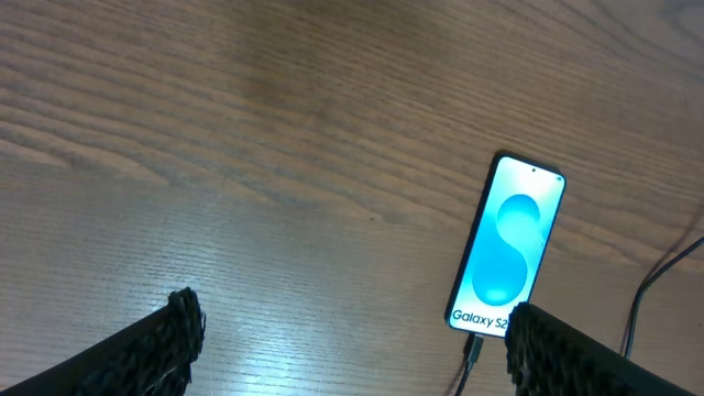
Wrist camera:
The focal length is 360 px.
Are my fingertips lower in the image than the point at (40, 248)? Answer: yes
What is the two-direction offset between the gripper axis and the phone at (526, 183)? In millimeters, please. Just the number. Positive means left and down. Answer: (-150, 52)
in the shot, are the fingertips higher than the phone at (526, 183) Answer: no
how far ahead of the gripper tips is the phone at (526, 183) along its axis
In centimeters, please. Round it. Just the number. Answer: 21
